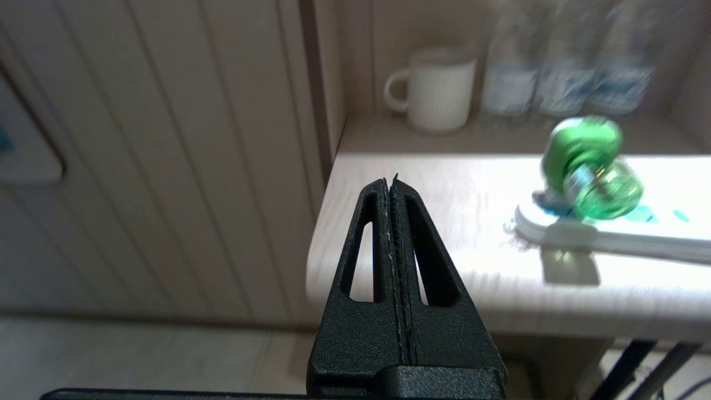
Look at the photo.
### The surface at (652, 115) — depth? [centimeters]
49.8 cm

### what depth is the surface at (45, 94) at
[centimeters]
62.1 cm

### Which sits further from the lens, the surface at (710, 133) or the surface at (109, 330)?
the surface at (109, 330)

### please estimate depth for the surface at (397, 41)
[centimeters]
50.2 cm

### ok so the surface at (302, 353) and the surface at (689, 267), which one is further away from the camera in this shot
the surface at (302, 353)

